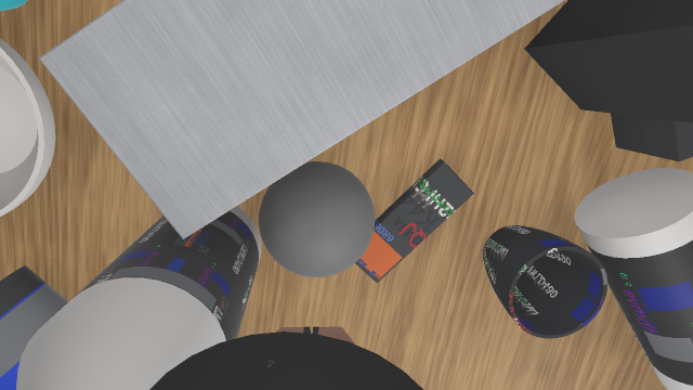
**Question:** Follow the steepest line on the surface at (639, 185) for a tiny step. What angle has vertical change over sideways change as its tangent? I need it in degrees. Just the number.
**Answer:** 90

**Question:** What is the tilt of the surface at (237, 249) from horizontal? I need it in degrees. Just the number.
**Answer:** 90

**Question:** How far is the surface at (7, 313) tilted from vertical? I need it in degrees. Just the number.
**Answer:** 36

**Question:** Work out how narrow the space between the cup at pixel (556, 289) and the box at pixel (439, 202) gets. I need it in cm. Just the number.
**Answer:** 3

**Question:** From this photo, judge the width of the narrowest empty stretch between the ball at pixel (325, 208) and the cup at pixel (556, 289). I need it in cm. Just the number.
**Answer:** 8

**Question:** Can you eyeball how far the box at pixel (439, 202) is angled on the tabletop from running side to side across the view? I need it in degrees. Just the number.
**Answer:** 45

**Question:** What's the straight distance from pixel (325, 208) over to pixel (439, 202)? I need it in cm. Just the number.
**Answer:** 9

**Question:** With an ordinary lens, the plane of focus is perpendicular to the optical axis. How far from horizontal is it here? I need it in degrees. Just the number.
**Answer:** 16

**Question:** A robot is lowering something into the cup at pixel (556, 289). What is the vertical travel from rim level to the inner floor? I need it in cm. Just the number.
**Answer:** 6

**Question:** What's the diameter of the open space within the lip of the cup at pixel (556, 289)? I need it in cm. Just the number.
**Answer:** 5

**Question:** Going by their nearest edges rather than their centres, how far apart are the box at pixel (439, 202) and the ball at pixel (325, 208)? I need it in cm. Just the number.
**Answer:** 1

